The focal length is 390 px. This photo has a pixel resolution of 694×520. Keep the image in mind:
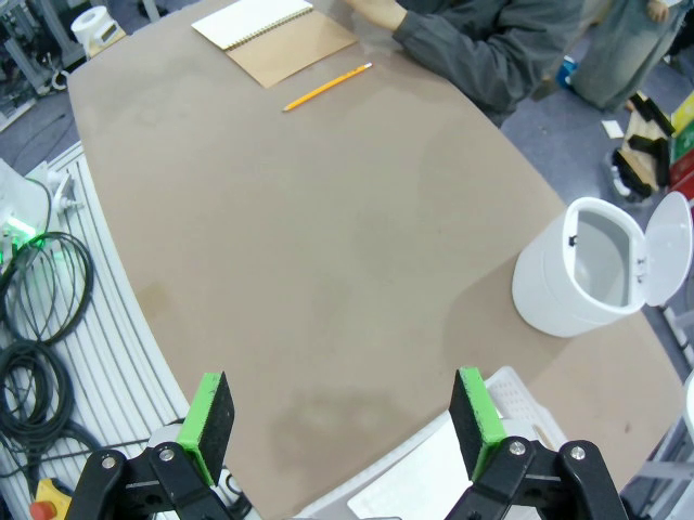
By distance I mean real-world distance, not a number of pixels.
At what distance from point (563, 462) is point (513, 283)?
438mm

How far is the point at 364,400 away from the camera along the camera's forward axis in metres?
0.444

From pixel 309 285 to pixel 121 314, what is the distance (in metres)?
0.374

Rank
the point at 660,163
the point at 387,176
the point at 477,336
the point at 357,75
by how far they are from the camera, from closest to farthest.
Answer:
the point at 477,336 → the point at 387,176 → the point at 357,75 → the point at 660,163

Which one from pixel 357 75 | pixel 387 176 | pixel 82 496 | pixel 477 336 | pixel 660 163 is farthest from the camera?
pixel 660 163

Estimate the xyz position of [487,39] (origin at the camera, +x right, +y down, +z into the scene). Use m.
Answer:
(0.266, -0.440, 0.625)

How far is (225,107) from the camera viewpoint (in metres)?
0.579

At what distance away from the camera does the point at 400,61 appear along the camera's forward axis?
62.5 cm

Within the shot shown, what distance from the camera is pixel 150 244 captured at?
500 millimetres

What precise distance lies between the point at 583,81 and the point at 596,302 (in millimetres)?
2036

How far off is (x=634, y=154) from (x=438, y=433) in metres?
2.127

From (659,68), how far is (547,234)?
320.0cm

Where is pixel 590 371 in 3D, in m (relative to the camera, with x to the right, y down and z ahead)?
(0.334, 0.138, 0.458)

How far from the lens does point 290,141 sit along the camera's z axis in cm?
55.8

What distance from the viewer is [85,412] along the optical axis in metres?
0.549

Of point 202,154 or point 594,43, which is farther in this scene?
point 594,43

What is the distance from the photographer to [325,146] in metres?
0.556

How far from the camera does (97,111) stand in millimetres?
581

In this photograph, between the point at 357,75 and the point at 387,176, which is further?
the point at 357,75

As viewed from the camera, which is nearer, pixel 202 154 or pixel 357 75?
pixel 202 154

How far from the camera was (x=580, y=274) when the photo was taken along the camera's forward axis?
481 millimetres

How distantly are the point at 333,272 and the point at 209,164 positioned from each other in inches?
9.81

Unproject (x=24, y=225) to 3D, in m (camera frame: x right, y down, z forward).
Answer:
(-0.646, -0.090, 0.595)
